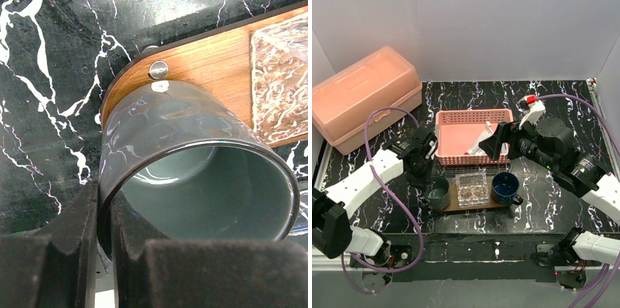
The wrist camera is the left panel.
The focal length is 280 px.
* **depth reading for the grey mug located at x=174, y=128:** 0.119 m
* **the spot at x=224, y=23 depth:** 0.195 m
* **the spot at x=106, y=78 camera distance:** 0.199 m
* **camera range to the spot at x=152, y=29:** 0.187 m
* **Euclidean the spot at x=81, y=125–the grey mug located at x=174, y=128:** 0.119 m
